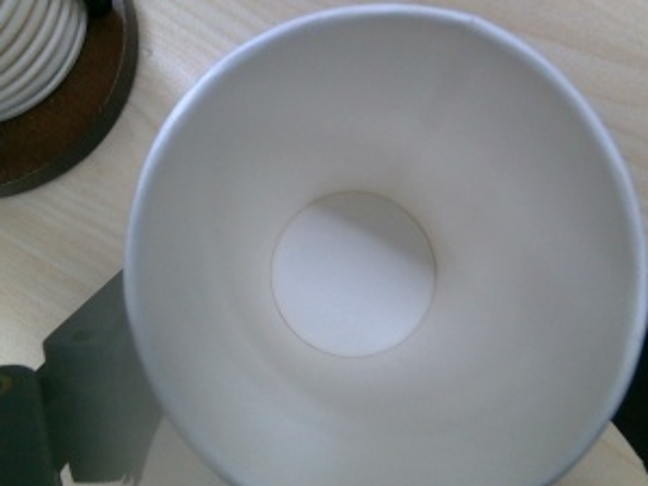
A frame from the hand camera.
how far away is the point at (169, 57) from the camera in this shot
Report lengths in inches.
I'd say 6.4 inches.
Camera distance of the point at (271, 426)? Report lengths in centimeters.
7.1 centimeters.
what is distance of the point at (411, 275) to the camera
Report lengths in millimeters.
The depth is 150 millimeters.
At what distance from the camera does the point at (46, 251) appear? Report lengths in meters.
Roughly 0.156 meters from the viewpoint.
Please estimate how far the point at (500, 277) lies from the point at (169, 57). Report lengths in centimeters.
Straight line: 13.3 centimeters.
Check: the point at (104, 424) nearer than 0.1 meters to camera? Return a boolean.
True
